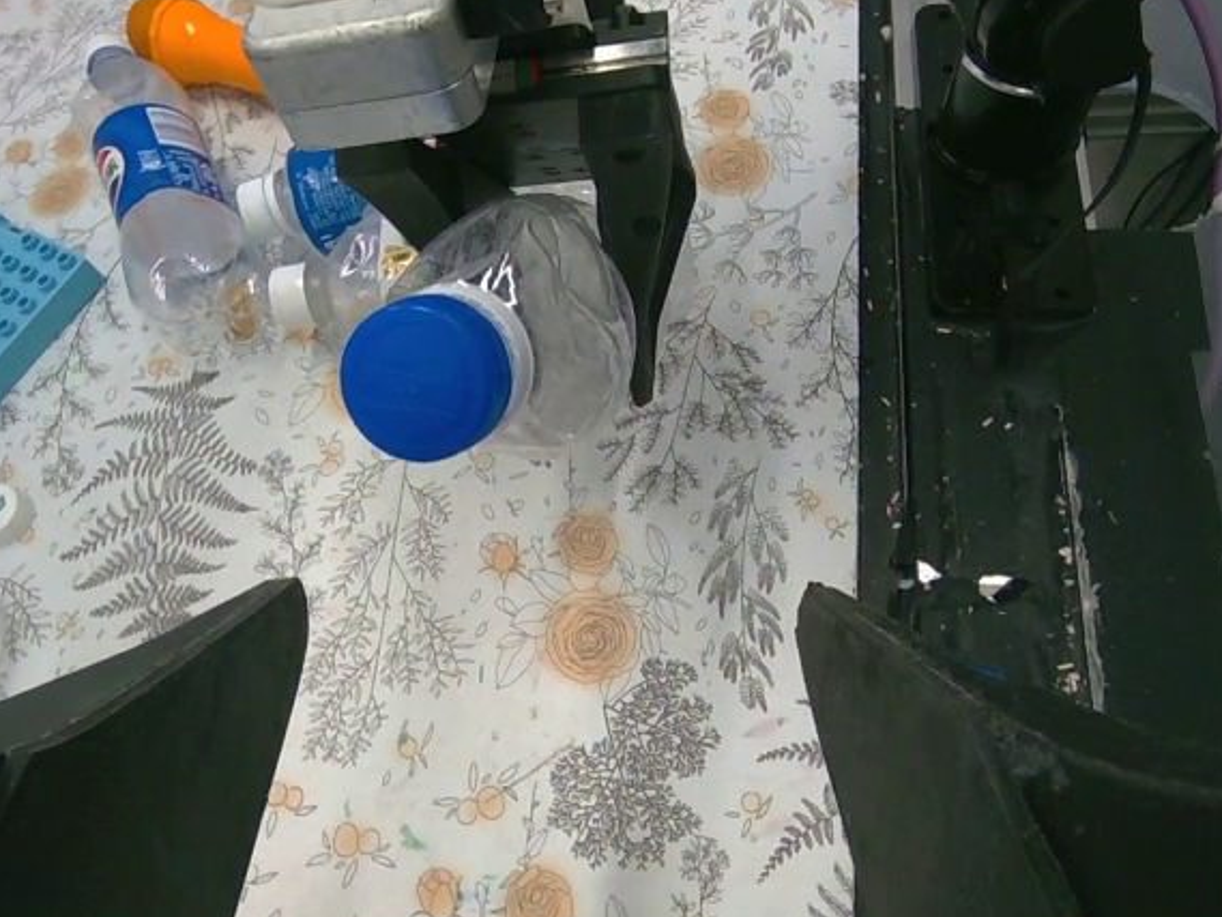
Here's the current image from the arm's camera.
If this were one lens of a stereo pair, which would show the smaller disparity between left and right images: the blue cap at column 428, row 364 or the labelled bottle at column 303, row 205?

The labelled bottle

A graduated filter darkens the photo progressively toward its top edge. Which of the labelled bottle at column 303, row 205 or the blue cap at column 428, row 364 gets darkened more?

The labelled bottle

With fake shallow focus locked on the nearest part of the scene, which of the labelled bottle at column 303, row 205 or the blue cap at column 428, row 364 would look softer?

The labelled bottle

